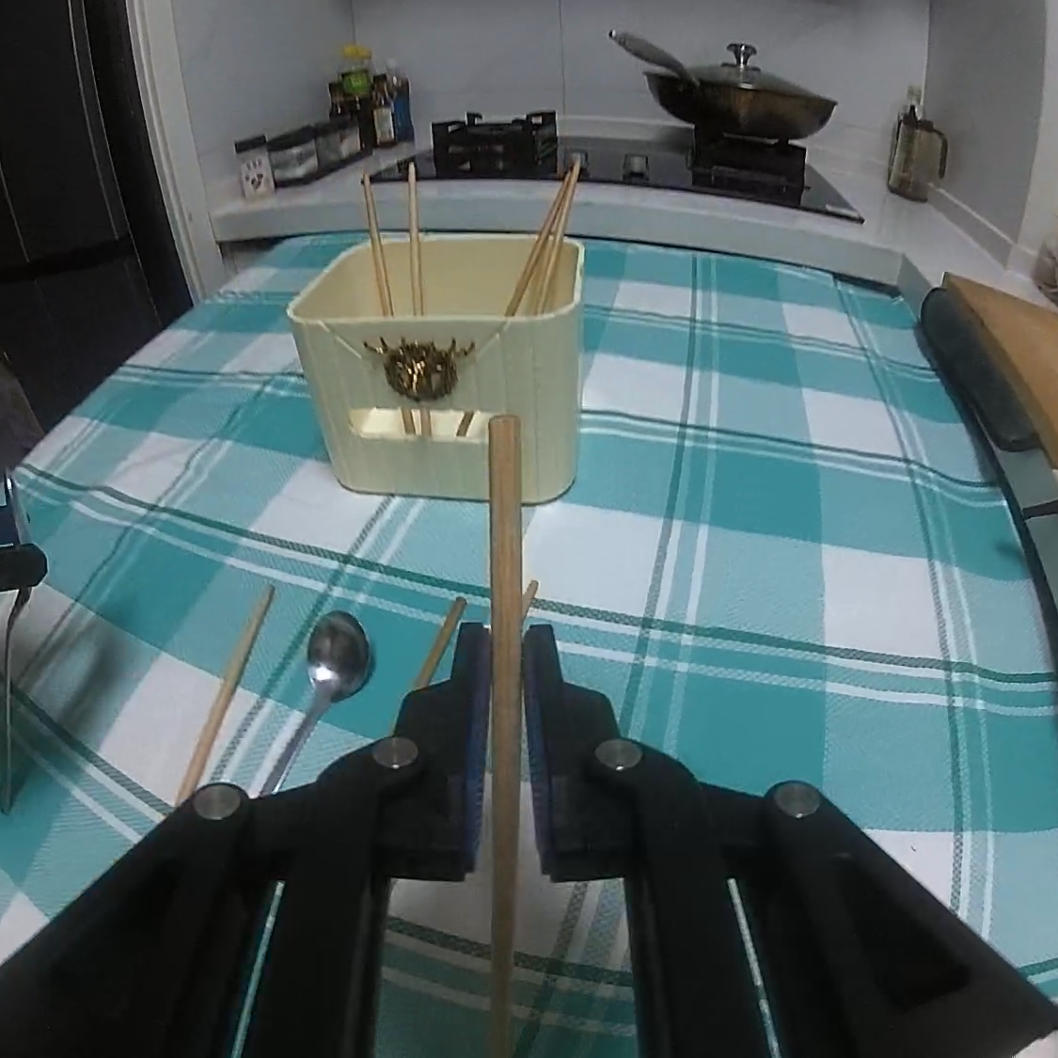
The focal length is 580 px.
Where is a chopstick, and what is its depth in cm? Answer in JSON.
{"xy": [504, 588], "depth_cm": 12.5}
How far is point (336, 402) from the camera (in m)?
0.325
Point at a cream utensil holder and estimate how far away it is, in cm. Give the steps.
Pixel: (436, 390)
Opposite edges: (302, 363), (579, 369)
Apparent span = √((579 - 302)² + (369 - 363)²) = 277 px
Real span ≈ 15.5 cm
Distance = focal length · real span / apparent span = 580 · 15.5 / 277 = 32.5 cm
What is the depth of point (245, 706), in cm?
26.1
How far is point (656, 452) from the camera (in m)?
0.386
